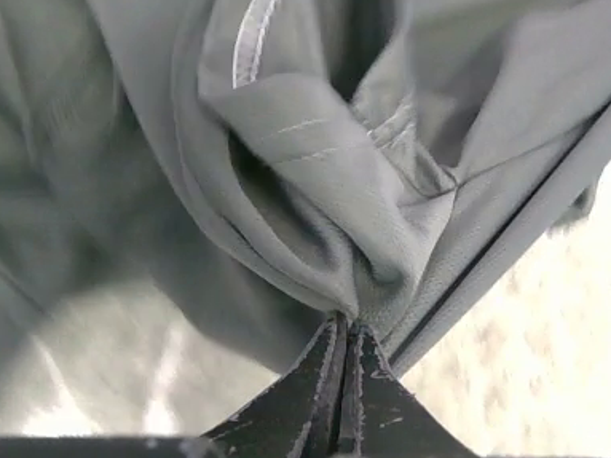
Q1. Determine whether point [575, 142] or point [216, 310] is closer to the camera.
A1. Point [216, 310].

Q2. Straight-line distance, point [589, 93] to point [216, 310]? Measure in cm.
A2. 22.0cm.

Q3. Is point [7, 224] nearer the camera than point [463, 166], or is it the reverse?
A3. Point [7, 224].

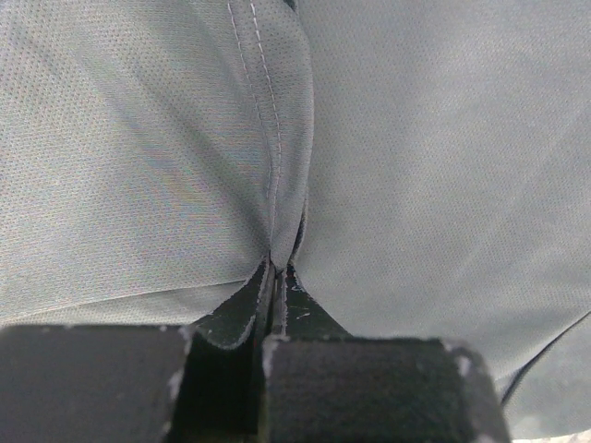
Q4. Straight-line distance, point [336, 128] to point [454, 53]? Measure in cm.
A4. 4.9cm.

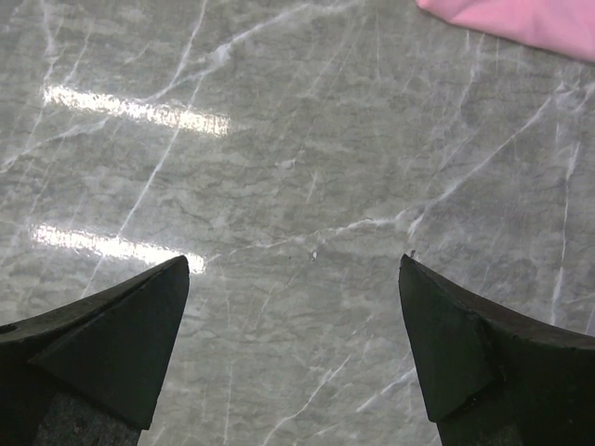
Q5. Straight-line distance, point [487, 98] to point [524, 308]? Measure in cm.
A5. 19.0cm.

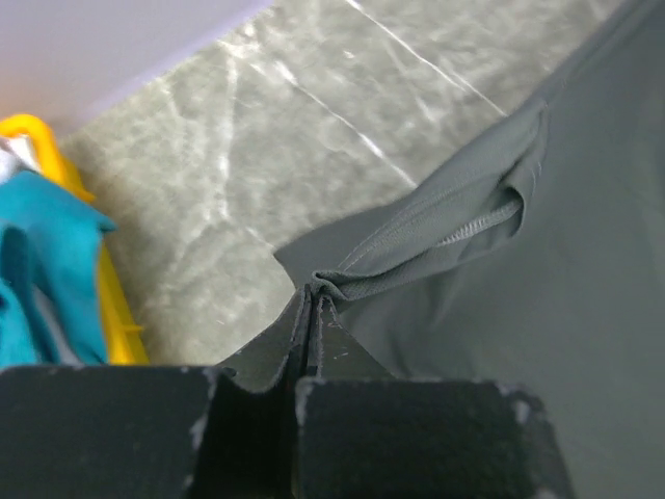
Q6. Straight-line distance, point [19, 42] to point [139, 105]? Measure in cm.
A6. 9.9cm.

